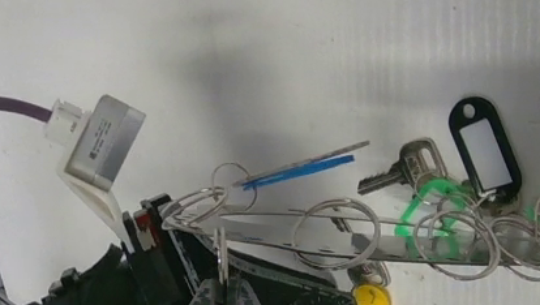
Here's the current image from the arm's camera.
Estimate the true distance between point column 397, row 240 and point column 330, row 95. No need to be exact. 87mm
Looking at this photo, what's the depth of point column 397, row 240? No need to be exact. 308mm
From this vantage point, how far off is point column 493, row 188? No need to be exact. 262mm
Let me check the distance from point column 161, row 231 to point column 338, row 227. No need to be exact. 106mm
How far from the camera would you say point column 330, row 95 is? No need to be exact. 315mm
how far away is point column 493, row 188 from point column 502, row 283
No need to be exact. 50mm
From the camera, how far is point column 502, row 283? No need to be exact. 274mm
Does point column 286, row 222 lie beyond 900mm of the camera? no
